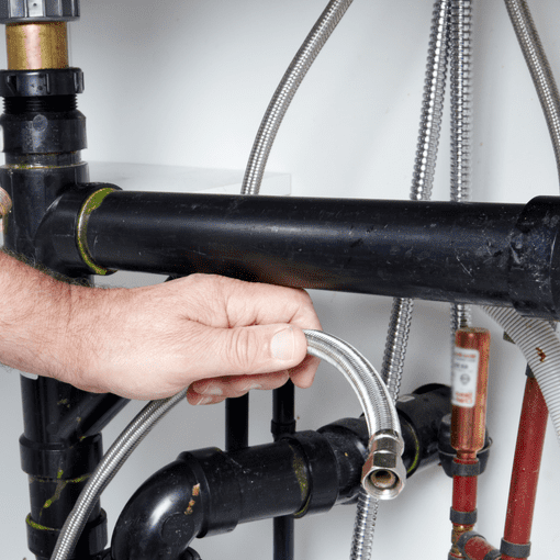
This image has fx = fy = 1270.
In camera coordinates, the copper fitting at [469, 390] has a depth of 80.4 cm.
The estimated depth of the copper pipe at [463, 511] from the camera is 83.1 cm.
The horizontal black pipe at [413, 242] has a depth from the camera of 64.4 cm.
The estimated depth of the black pipe elbow at [216, 504] from the camera is 80.1 cm.
Between the braided stainless steel hose at [374, 411] and the spot at [198, 66], the one lying at greater depth is the spot at [198, 66].
The spot at [118, 94] and the spot at [527, 238] differ in depth, and the closer of them is the spot at [527, 238].
Taking depth into account, the horizontal black pipe at [413, 242] and the spot at [118, 94] are 49.5 cm apart.
